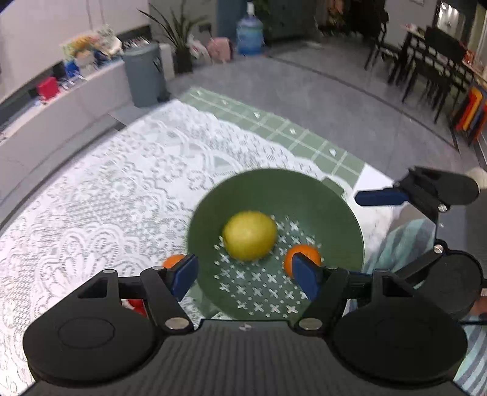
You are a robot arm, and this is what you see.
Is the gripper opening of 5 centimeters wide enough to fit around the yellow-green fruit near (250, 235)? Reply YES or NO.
NO
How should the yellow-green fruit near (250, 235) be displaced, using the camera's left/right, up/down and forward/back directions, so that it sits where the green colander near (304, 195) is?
right by 7.5 centimeters / up by 4.8 centimeters / forward by 3.6 centimeters
